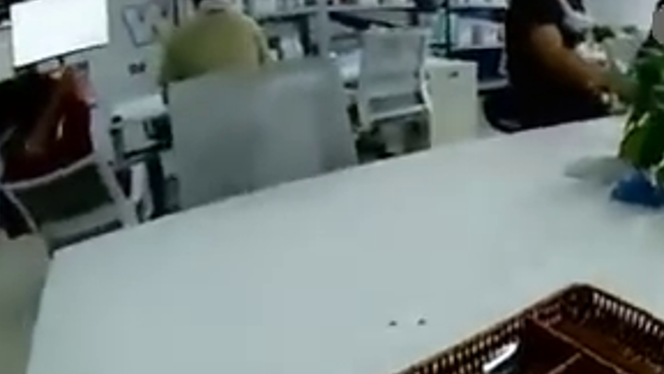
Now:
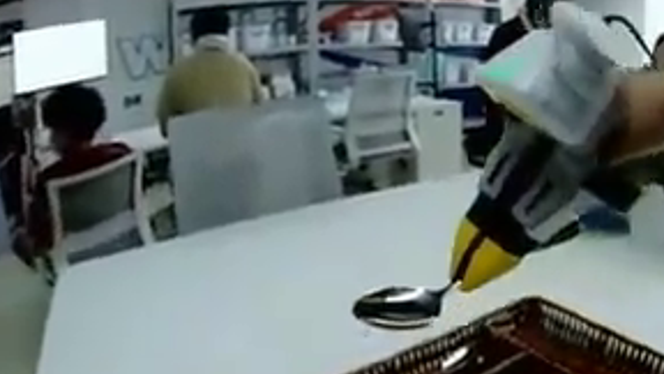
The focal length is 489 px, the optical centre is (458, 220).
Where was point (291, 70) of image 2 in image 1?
[300, 32]
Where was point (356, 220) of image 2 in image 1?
[374, 190]
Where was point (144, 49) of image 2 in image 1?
[148, 16]
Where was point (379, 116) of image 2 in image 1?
[391, 78]
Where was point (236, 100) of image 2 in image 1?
[241, 64]
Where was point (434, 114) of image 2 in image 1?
[449, 75]
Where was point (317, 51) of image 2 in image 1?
[325, 13]
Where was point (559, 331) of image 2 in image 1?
[612, 326]
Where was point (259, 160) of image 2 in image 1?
[267, 126]
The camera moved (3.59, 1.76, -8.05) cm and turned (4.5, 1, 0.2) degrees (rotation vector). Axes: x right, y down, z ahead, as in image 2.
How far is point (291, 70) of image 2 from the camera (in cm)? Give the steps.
Match in image 1: (300, 32)
Lens distortion: too large to triangulate
Estimated depth ≈ 442.2 cm
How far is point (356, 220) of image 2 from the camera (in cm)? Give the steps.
Match in image 1: (374, 190)
Lens distortion: small
Corrected for the turn = (374, 190) rotated by (-4.5, -1, -0.2) degrees = (365, 229)
Disparity in x = 365 − 356 = 9 px, too small to triangulate
Estimated depth ≈ 104.5 cm
